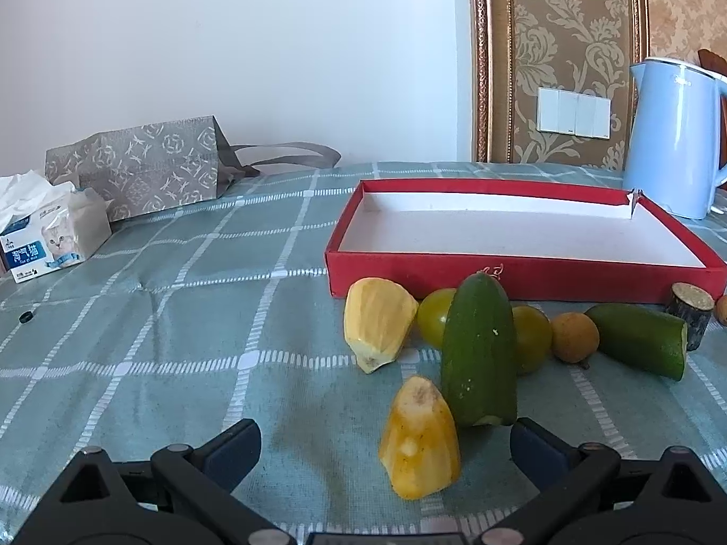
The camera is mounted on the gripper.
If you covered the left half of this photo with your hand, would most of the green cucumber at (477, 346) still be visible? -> Yes
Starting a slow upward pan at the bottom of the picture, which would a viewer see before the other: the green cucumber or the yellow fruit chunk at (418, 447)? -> The yellow fruit chunk
